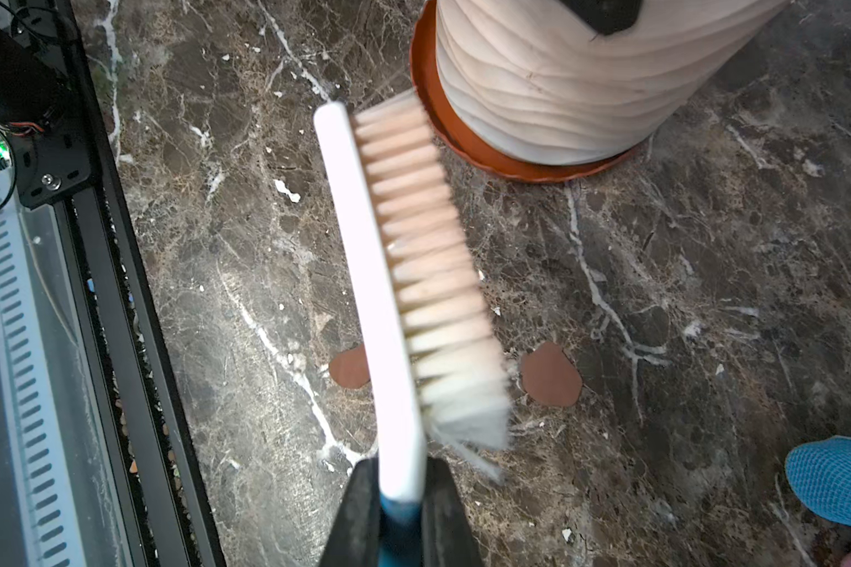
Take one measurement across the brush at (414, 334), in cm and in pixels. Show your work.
Physical size ≈ 3.0 cm
Edges: (364, 342), (491, 324)
Size in pixels = √((491 − 364)² + (342 − 324)²) = 128 px
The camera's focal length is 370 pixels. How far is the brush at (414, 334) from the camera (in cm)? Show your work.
Distance = focal length × physical size ÷ size in pixels = 370 × 3.0 ÷ 128 = 8.7 cm
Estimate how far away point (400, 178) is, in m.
0.096
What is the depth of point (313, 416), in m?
0.286
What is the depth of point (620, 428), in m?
0.269
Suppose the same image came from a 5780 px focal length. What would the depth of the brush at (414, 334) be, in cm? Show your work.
Distance = focal length × physical size ÷ size in pixels = 5780 × 3.0 ÷ 128 = 135.5 cm
